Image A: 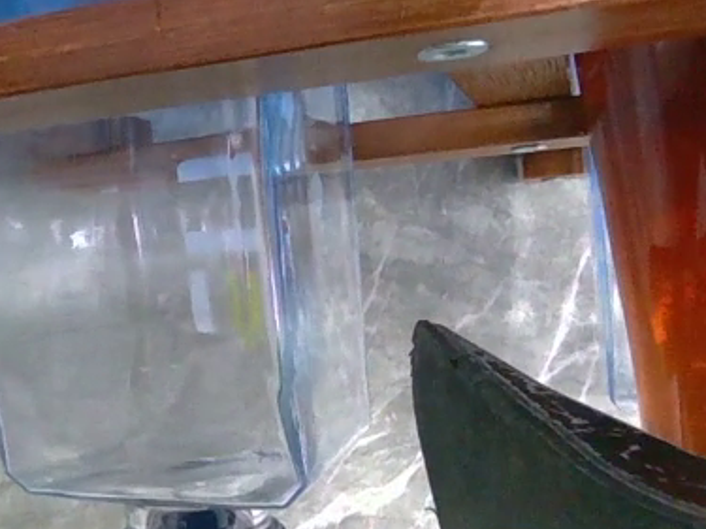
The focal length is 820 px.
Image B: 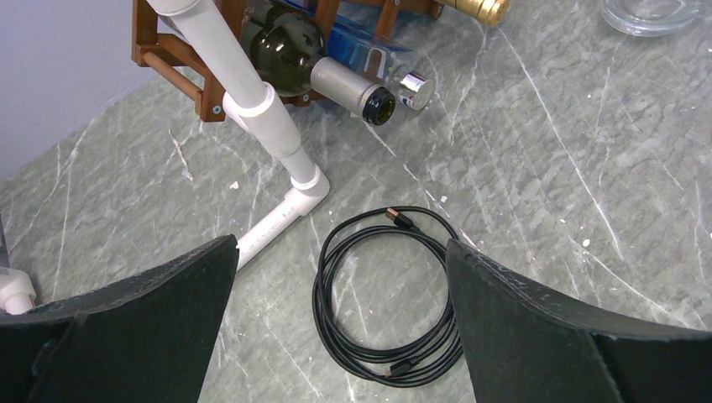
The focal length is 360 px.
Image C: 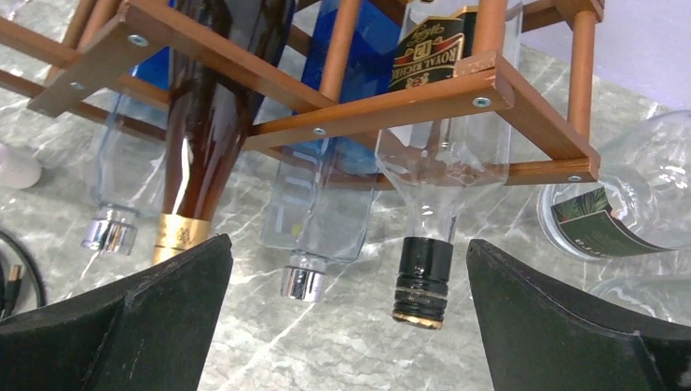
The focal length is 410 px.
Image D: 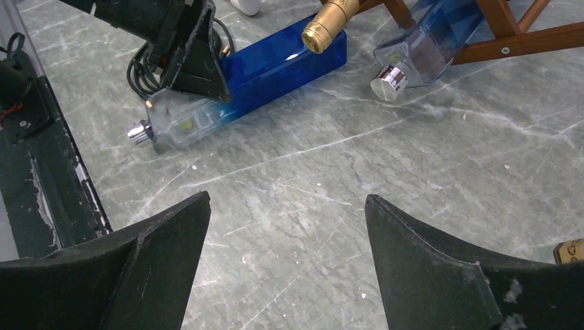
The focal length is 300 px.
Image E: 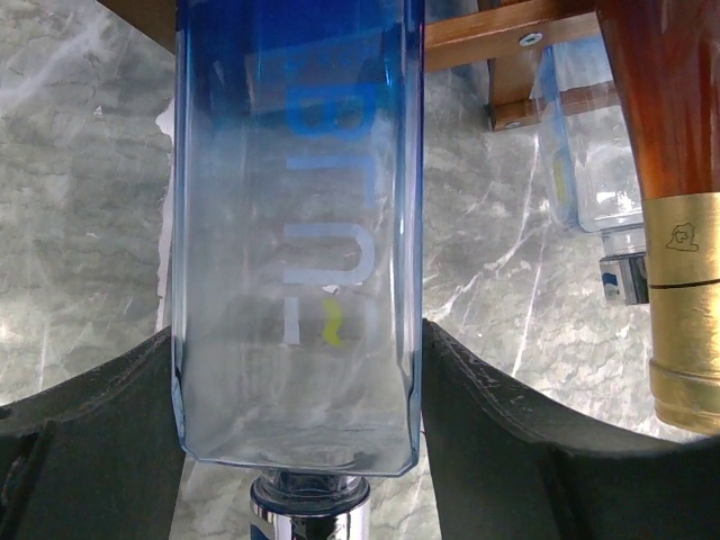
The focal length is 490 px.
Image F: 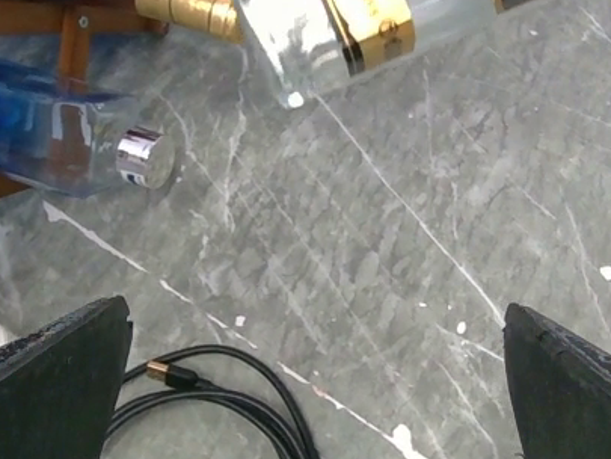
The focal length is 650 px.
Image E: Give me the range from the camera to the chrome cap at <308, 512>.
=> The range from the camera to the chrome cap at <308, 512> is 0.117 m.
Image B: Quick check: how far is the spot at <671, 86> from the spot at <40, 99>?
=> The estimated distance from the spot at <40, 99> to the spot at <671, 86> is 0.805 m.
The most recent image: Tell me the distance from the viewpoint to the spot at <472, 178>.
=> The camera's distance to the spot at <472, 178> comes out to 0.464 m.
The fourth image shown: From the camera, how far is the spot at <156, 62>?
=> Measured from the camera, the spot at <156, 62> is 0.315 m away.
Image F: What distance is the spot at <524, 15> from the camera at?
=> The camera sees the spot at <524, 15> at a depth of 0.537 m.
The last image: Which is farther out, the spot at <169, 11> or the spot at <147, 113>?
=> Of the spot at <169, 11> and the spot at <147, 113>, the one sitting further away is the spot at <147, 113>.
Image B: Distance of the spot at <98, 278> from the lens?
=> The range from the camera to the spot at <98, 278> is 0.455 m.
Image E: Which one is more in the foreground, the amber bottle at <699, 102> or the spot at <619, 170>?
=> Of the amber bottle at <699, 102> and the spot at <619, 170>, the shallower in depth is the amber bottle at <699, 102>.
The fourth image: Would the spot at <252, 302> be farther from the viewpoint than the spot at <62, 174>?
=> no
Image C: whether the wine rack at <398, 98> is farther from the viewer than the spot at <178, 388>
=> yes
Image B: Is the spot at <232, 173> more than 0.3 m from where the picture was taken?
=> yes
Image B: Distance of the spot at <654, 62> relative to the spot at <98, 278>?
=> Straight-line distance, the spot at <98, 278> to the spot at <654, 62>: 0.709 m.
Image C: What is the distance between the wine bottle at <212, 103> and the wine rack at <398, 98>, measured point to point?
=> The distance separating the wine bottle at <212, 103> and the wine rack at <398, 98> is roughly 0.124 m.
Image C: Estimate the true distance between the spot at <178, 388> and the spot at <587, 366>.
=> The spot at <178, 388> and the spot at <587, 366> are 0.099 m apart.
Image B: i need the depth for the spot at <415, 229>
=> From the look of it, the spot at <415, 229> is 0.382 m from the camera.
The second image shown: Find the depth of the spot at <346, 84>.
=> The distance between the lens and the spot at <346, 84> is 0.276 m.
